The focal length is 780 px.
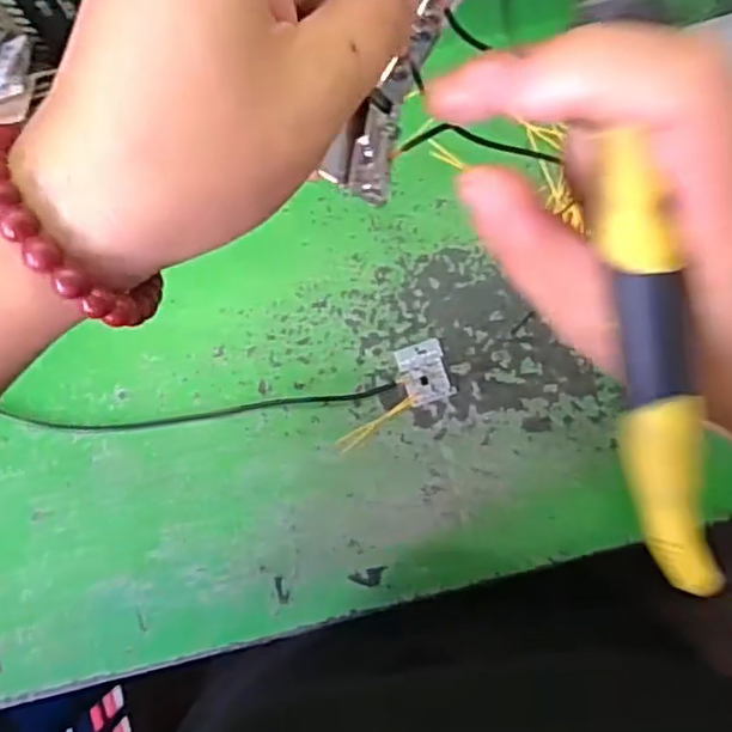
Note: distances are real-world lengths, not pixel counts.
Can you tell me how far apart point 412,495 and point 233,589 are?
0.105 m

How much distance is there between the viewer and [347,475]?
41.4 cm

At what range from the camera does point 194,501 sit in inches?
16.37

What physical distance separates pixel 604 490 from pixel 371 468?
0.125 meters

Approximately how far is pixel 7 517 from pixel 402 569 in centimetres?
21.2

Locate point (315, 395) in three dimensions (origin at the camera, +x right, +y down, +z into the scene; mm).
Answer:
(-28, 16, 422)

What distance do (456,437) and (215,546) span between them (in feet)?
0.462

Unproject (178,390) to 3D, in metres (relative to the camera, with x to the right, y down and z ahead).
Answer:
(-0.102, 0.013, 0.423)

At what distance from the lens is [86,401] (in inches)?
16.48

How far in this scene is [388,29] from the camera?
0.184 m

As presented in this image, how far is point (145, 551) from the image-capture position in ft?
1.355

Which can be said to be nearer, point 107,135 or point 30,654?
point 107,135

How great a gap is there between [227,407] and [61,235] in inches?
10.31

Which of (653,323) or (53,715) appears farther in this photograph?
(53,715)

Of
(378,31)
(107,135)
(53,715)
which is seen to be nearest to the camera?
(107,135)

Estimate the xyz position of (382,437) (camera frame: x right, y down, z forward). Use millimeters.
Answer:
(9, 38, 418)

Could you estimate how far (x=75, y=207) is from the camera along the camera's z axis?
16.3 centimetres

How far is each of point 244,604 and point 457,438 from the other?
0.142 metres

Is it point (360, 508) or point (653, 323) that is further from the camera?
point (360, 508)

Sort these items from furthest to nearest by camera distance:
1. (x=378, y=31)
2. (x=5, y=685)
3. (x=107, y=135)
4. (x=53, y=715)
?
(x=53, y=715) > (x=5, y=685) > (x=378, y=31) > (x=107, y=135)

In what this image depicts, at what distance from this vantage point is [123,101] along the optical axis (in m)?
0.161

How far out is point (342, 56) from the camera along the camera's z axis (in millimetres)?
176

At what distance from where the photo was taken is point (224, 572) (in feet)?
1.340
